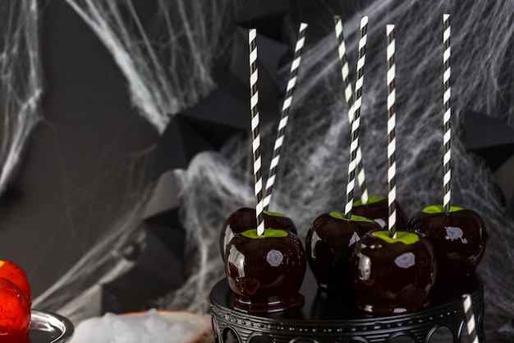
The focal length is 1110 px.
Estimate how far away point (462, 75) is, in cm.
111.2
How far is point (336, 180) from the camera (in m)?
1.189
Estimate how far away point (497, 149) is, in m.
1.093
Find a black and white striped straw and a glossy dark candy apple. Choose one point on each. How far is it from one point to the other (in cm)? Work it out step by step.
Black and white striped straw: pixel (391, 133), depth: about 94.0 cm
Glossy dark candy apple: pixel (393, 272), depth: about 90.4 cm
Difference in the image plane: about 11.4 cm
Depth difference = 94.0 - 90.4 = 3.6 cm
Straight-line distance = sqrt(difference in the image plane^2 + depth difference^2) = sqrt(11.4^2 + 3.6^2) = 12.0 cm
